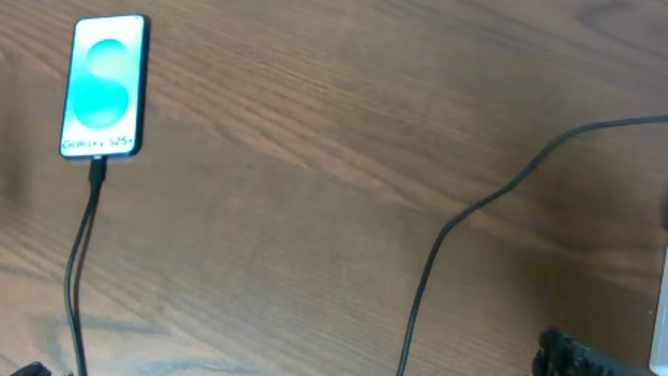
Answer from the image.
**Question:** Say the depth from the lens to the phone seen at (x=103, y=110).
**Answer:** Maybe 45.0 centimetres.

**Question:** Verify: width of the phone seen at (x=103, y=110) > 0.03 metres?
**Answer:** Yes

